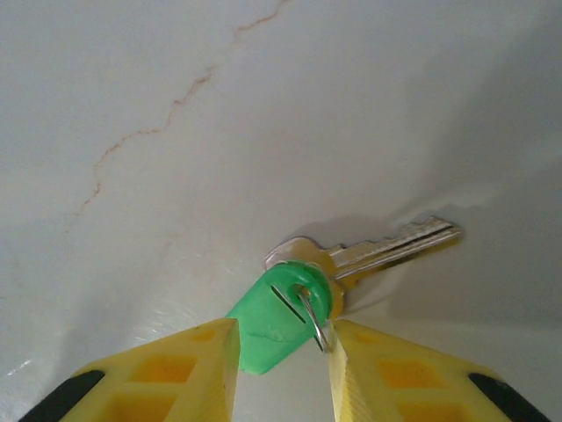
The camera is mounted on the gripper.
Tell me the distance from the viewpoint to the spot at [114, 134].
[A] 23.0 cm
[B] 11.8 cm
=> B
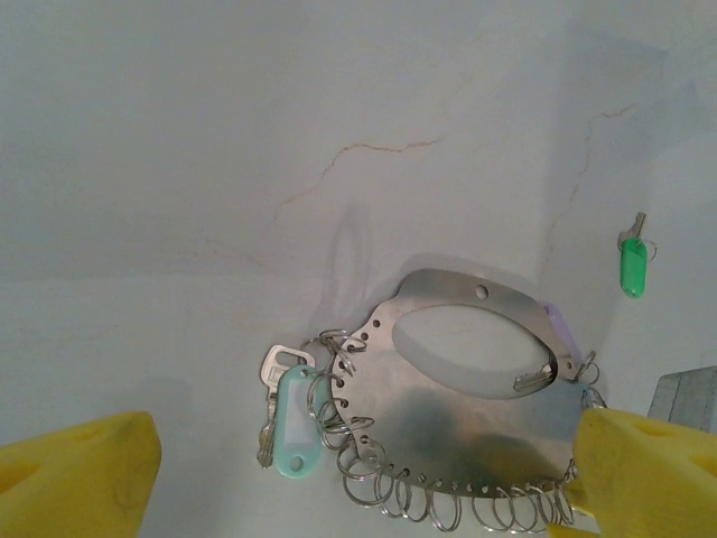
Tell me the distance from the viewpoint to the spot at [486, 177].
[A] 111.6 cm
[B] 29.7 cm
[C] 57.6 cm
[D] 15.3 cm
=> B
